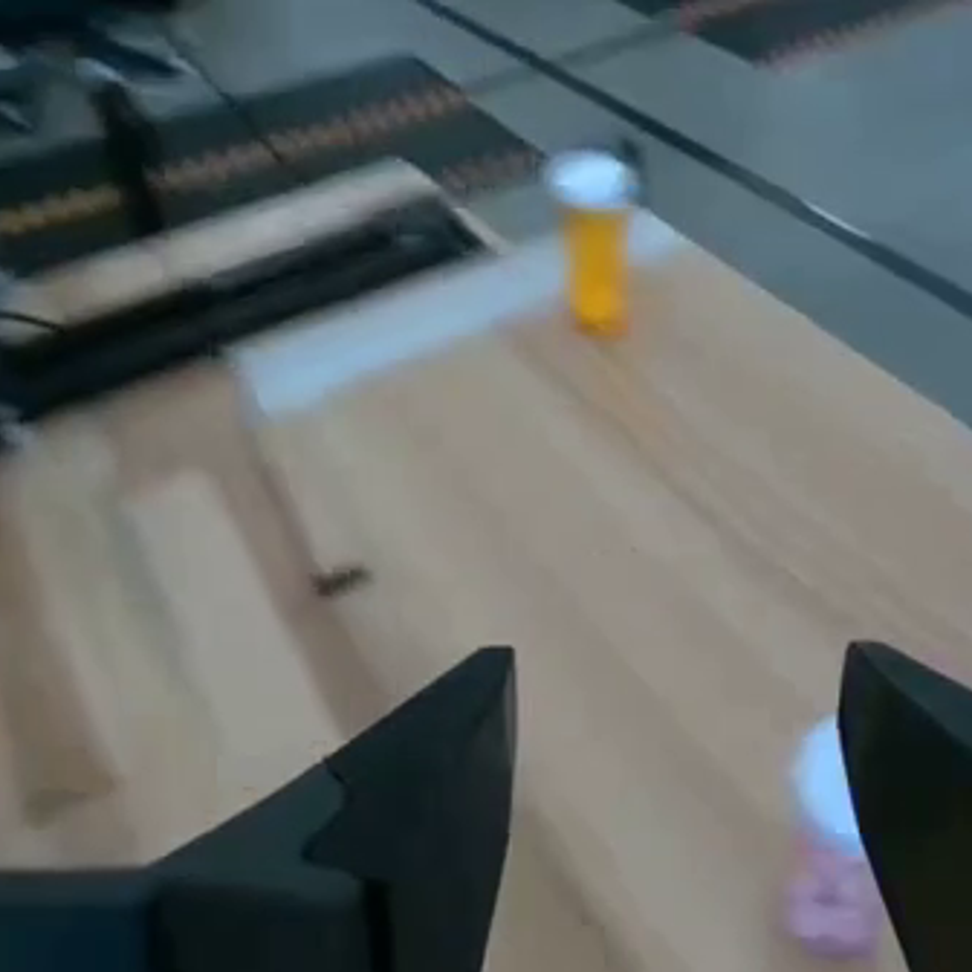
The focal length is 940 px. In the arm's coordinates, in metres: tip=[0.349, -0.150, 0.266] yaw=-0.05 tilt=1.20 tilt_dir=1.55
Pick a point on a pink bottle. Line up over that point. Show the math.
Pink bottle: pixel (834, 906)
Where the gripper would land: below the image
Offset right in the image ≈ 0.035 m
Offset up in the image ≈ 0.032 m
Image right, in the arm's axes = (cos(yaw), sin(yaw)) = (cos(-0.05), sin(-0.05)) = (0.999, -0.050)
Image up, in the arm's axes = (-sin(yaw), cos(yaw)) = (0.050, 0.999)
Move = offset right × image right + offset up × image up = 0.035 × (0.999, -0.050) + 0.032 × (0.050, 0.999) = (0.037, 0.030) m
Target = tip + move = (0.349, -0.150) + (0.037, 0.030) = (0.386, -0.120) m
Length of the move = √(0.037² + 0.030²) = 0.048 m
Lined up before the move (within 0.02 m)? 0.048 ≥ 0.02, so no
